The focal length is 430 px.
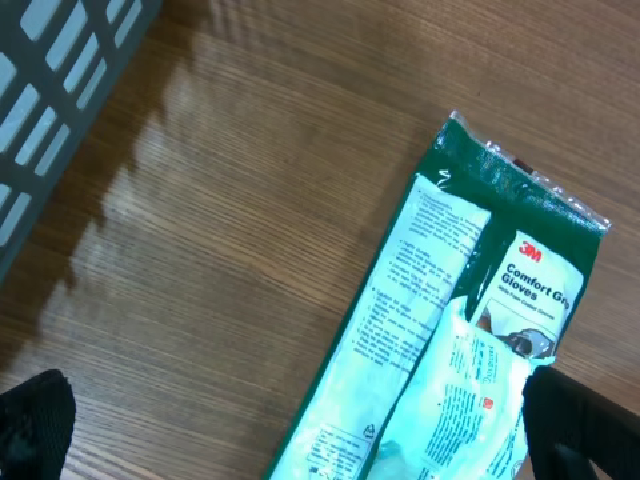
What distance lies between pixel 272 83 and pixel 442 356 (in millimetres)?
198

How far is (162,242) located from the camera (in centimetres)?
25.0

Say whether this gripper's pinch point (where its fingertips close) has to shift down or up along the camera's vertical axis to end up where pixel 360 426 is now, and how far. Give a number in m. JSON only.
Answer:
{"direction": "down", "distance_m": 0.071}

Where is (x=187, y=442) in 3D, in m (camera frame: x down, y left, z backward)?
(0.115, 0.076, -0.242)

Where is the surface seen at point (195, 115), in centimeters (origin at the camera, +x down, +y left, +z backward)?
(-7.6, 7.6, -26.1)

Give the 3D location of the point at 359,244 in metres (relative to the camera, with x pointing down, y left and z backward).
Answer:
(0.003, -0.024, -0.272)

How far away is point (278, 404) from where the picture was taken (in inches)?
9.96

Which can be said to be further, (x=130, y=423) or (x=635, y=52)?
(x=635, y=52)

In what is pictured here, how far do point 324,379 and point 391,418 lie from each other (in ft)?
0.148

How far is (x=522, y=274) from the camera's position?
0.900 feet

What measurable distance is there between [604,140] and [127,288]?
0.335m

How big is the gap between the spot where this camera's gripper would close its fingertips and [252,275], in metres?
0.167

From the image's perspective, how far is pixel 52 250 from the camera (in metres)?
0.238

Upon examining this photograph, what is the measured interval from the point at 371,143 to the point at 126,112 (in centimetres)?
15.2

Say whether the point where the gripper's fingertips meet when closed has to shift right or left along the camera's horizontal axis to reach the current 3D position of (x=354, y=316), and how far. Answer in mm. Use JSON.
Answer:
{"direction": "right", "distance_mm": 25}

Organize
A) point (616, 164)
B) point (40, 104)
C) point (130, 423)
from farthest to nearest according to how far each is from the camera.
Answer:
1. point (616, 164)
2. point (130, 423)
3. point (40, 104)

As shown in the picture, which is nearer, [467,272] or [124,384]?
[124,384]

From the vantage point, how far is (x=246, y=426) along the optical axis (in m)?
0.249

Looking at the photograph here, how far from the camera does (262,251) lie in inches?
10.24

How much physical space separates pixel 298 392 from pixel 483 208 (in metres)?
0.161

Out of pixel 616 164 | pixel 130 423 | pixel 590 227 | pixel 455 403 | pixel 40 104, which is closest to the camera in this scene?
pixel 40 104

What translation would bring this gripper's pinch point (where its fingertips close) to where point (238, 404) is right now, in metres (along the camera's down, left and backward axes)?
(0.062, 0.042, -0.154)

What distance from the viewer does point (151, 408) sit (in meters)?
0.240

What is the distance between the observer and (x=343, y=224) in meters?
0.271

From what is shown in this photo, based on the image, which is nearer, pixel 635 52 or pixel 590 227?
pixel 590 227

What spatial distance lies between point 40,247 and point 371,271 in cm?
19.2

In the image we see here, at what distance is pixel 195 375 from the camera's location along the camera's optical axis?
0.246 meters
